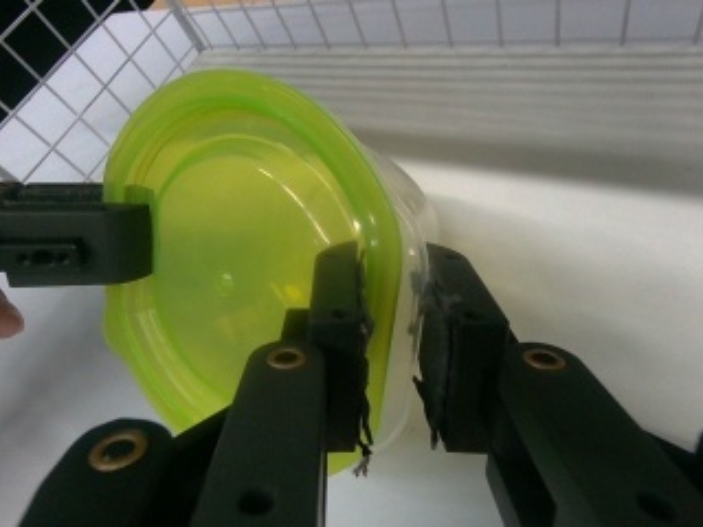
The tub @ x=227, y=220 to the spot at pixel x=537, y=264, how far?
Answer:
10.4 centimeters
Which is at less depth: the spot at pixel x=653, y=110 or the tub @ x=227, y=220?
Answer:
The tub @ x=227, y=220
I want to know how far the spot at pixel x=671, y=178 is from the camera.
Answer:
16.5 centimeters
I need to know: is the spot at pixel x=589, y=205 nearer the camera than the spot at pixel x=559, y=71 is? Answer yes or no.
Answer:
Yes
